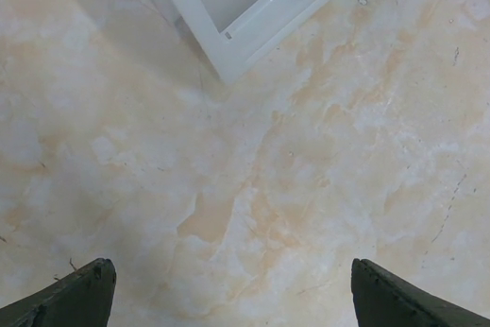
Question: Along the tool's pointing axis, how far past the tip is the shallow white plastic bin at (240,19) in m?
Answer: 0.129

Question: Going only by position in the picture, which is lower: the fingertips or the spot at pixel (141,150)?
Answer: the fingertips

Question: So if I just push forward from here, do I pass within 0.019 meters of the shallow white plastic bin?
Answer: no

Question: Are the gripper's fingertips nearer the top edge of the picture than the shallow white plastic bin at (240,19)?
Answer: no

